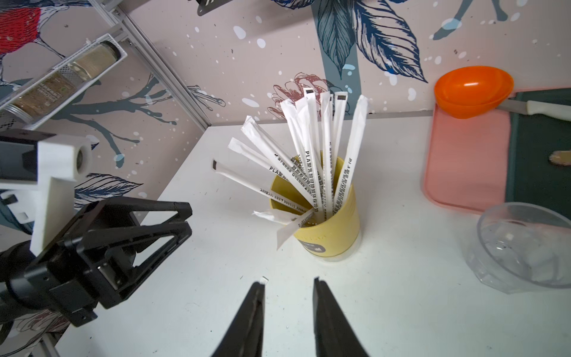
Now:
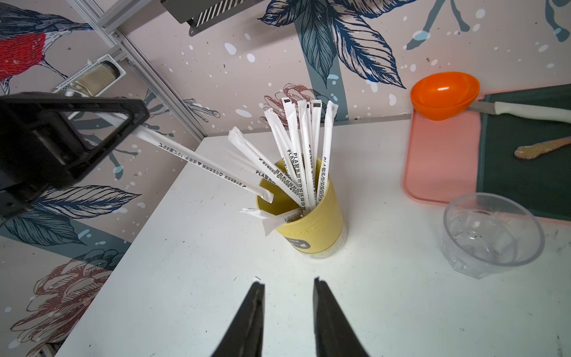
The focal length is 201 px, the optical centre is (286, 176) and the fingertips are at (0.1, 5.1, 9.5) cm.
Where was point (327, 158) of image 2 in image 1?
[353, 160]
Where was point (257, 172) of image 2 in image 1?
[270, 168]
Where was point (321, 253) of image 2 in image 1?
[336, 257]
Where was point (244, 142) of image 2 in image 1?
[260, 136]
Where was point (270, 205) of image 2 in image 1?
[283, 205]
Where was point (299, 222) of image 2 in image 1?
[318, 228]
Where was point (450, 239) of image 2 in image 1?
[482, 249]
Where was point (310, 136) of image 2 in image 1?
[331, 132]
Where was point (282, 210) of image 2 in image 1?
[295, 211]
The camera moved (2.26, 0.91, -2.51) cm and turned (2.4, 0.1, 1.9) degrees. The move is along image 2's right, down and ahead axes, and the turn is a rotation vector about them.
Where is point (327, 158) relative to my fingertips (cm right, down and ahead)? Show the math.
Match in image 1: (353, 160)
Lens distortion: small
With the camera's turn undone = (353, 160) rotated by (-2.4, -0.1, -1.9) degrees = (352, 166)
Shift in x = 352 - 327 = 25 px
Pixels from centre = 352 - 286 = 66 px
Depth = (focal length · move right - pixels from centre · move ahead) / shift = (201 · 2.26 - 66 · (-2.51)) / 25 = (454.26 - (-165.66)) / 25 = 619.92 / 25 = 24.8 cm
Right of the camera ≈ 5.1 cm
Down from the camera ≈ -2.0 cm
From the fingertips = (right, down, depth) - fingertips = (5.1, -2.0, 24.8) - (0.1, 5.1, 9.5) = (5.0, -7.1, 15.3) cm
Is that point where the fingertips would close? no
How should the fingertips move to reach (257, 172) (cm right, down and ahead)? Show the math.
Match in image 1: (270, 168)
Lens distortion: small
With the camera's turn undone = (270, 168) rotated by (-2.4, -0.1, -1.9) degrees = (270, 177)
Shift in x = 270 - 257 = 13 px
Pixels from centre = 270 - 286 = -16 px
Depth = (focal length · move right - pixels from centre · move ahead) / shift = (201 · 2.26 - (-16) · (-2.51)) / 13 = (454.26 - 40.16) / 13 = 414.1 / 13 = 31.9 cm
Right of the camera = (x - centre x) · depth / focal length = (257 - 286) · 31.9 / 201 = -4.6 cm
Down from the camera = (y - centre y) · depth / focal length = (172 - 176) · 31.9 / 201 = -0.6 cm
From the fingertips = (right, down, depth) - fingertips = (-4.6, -0.6, 31.9) - (0.1, 5.1, 9.5) = (-4.7, -5.7, 22.4) cm
Is that point where the fingertips would close? no
